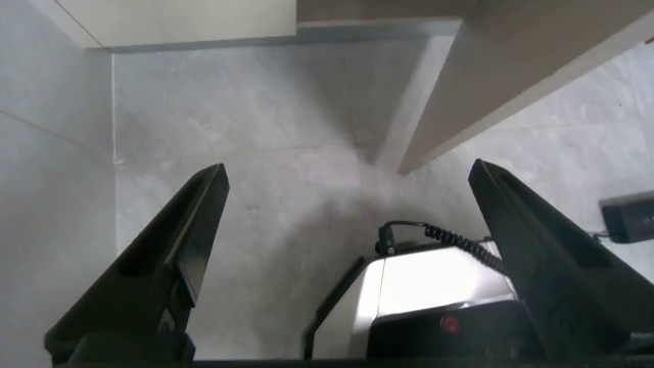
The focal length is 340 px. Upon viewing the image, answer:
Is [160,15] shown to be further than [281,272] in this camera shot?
No

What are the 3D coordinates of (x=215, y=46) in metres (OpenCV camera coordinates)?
(-0.247, -0.335, 0.750)

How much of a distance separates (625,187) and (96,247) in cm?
120.9

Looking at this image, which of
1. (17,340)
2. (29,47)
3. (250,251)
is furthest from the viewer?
(250,251)

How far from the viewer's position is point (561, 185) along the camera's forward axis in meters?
0.791

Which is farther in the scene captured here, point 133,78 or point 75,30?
point 133,78

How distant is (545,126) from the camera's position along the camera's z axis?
820mm

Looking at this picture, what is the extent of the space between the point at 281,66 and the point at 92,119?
410mm

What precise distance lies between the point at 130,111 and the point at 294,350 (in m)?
0.631

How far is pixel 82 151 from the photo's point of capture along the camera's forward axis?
1.971 feet

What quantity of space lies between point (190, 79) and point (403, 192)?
55.5 centimetres

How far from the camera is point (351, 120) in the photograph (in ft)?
2.544

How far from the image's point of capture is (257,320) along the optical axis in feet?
2.288

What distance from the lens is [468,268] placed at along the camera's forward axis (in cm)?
51.5

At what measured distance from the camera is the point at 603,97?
85.4cm

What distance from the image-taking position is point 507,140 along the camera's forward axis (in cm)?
80.2

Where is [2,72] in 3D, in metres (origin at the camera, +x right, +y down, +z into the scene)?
(-0.451, -0.171, 0.457)

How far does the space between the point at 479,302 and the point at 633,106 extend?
2.603ft

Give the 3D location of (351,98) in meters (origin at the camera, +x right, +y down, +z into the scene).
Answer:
(0.068, -0.223, 0.782)

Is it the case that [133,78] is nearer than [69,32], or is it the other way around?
[69,32]

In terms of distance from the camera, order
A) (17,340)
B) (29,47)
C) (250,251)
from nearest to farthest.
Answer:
(17,340), (29,47), (250,251)

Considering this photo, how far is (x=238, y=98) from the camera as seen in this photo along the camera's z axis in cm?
75.8

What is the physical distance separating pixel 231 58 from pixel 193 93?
0.394 ft
